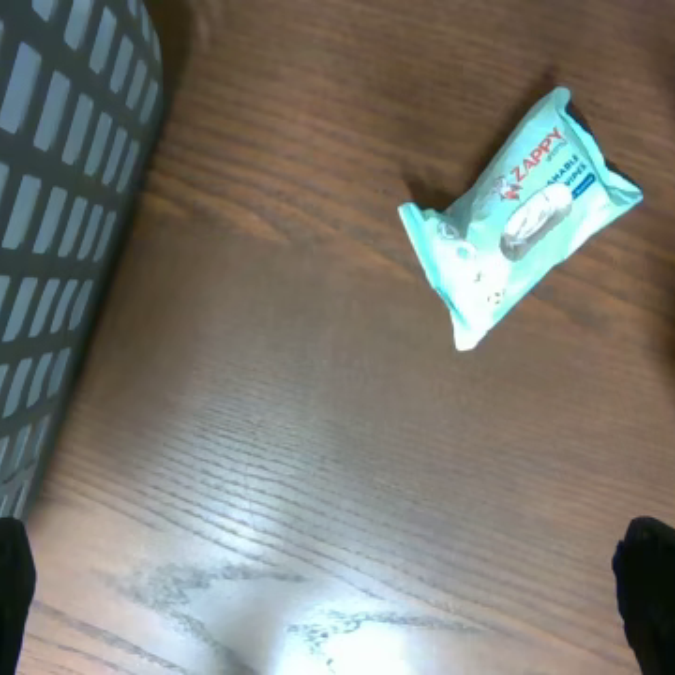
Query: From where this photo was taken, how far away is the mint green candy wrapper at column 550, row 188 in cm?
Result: approx. 29.7cm
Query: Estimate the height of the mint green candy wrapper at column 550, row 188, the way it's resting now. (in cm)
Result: approx. 4.3cm
